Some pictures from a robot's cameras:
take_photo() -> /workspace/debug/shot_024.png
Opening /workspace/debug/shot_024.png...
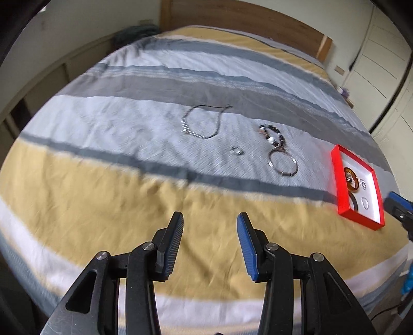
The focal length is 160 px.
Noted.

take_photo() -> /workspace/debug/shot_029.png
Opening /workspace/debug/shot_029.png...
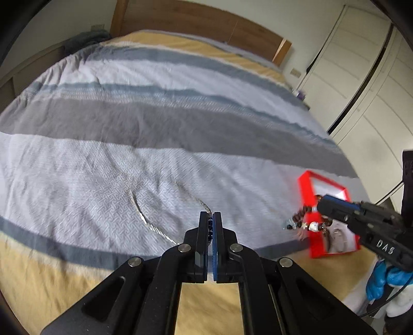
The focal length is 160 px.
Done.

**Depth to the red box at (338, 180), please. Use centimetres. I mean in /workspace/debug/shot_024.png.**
About 29.0 cm

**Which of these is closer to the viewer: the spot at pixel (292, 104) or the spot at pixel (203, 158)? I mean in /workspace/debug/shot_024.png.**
The spot at pixel (203, 158)

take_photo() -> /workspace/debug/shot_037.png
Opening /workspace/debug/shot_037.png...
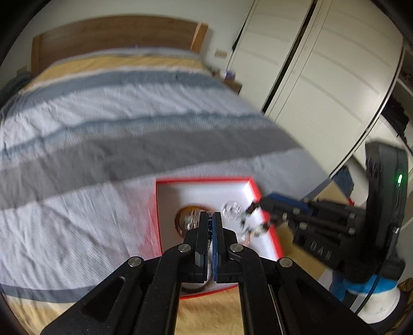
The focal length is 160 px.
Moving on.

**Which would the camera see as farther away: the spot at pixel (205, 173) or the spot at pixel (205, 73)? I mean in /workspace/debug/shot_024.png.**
The spot at pixel (205, 73)

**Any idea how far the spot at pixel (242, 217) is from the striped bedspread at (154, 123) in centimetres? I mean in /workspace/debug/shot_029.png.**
About 24.4 cm

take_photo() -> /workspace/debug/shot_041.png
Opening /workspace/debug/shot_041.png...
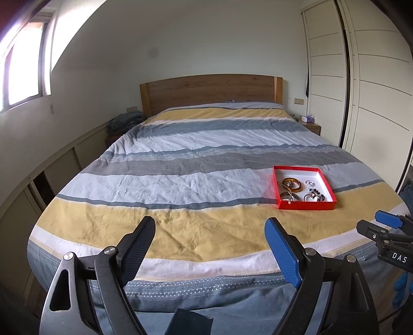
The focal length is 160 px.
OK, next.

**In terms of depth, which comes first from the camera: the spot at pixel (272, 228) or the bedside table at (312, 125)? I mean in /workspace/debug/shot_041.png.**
The spot at pixel (272, 228)

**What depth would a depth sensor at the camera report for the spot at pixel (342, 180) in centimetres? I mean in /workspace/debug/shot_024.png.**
About 27.5 cm

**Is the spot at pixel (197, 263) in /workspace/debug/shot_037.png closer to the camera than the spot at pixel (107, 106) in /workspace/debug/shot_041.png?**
Yes

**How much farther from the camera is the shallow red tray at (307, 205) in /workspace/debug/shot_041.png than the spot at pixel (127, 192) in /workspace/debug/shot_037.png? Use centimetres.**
13.5 cm

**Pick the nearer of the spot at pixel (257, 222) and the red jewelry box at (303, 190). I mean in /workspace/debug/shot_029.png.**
The spot at pixel (257, 222)

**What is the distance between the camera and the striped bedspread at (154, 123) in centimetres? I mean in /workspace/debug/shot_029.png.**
About 30.0 cm

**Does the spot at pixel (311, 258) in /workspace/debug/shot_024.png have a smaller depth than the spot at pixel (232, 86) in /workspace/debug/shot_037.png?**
Yes

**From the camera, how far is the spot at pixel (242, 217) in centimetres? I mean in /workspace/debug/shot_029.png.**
About 23.4 cm

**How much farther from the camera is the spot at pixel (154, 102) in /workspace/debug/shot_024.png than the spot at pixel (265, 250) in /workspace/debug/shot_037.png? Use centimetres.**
6.3 cm

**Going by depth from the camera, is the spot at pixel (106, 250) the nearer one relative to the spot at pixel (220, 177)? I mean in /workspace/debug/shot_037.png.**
Yes

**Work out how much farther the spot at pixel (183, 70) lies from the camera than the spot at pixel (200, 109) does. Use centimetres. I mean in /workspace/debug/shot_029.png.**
About 16.9 cm

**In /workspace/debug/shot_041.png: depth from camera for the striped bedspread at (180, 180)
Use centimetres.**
About 59.1 cm

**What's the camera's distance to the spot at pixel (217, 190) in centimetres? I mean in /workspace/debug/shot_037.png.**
About 33.9 cm

